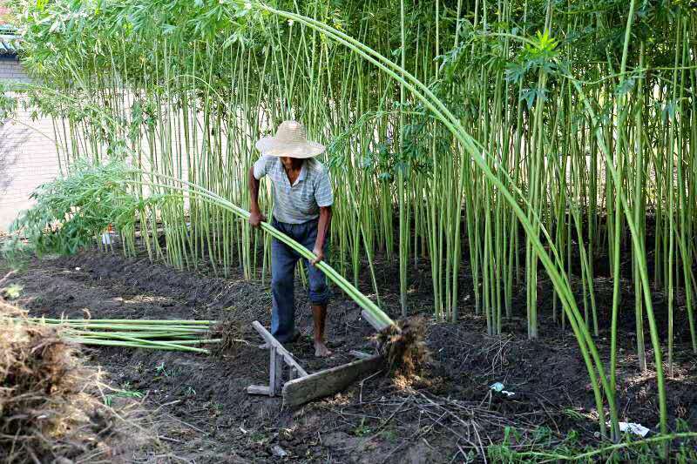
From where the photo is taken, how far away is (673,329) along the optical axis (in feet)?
14.4

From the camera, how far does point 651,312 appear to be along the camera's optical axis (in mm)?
2674

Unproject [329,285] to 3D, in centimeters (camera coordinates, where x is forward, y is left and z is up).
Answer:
(550, 16, -45)

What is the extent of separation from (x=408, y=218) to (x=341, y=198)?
28.2 inches

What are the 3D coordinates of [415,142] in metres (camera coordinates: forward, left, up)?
(4.14, -0.42, 0.56)

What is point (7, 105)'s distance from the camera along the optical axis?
7781 mm

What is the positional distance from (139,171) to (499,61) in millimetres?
2535

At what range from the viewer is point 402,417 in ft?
10.5

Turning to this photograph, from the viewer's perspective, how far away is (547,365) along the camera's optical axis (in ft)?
12.4

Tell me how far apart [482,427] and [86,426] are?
5.67ft

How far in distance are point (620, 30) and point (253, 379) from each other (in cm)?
274

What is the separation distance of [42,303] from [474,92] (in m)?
3.95

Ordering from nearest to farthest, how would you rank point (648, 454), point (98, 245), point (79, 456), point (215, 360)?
point (79, 456) → point (648, 454) → point (215, 360) → point (98, 245)

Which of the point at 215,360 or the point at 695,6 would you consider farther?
the point at 215,360

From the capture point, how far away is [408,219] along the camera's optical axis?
491 cm

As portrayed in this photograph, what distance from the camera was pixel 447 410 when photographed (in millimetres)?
3199

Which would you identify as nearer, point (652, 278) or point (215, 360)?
point (215, 360)

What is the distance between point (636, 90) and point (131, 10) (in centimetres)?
335

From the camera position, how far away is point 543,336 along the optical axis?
4.25 meters

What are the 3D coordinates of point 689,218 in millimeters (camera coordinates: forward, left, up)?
(3924, -2023, 83)

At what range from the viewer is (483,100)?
4016 millimetres

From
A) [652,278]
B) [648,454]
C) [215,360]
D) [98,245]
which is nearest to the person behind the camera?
[648,454]
